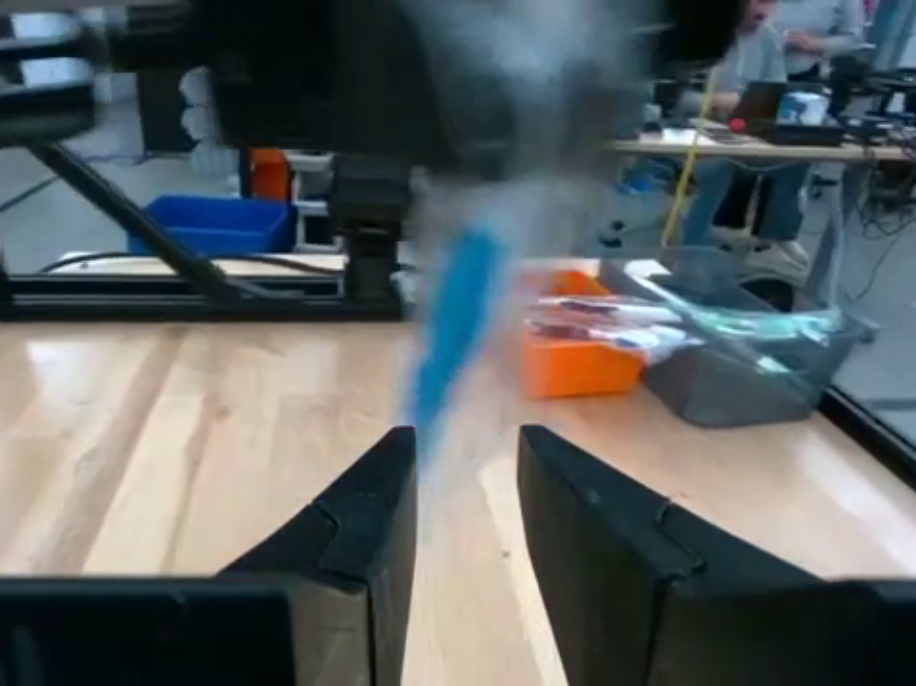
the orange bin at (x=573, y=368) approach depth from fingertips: 13.9 in.
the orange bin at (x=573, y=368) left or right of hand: Right.
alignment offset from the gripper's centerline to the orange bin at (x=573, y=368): Right by 4.8 in and down by 5.3 in.
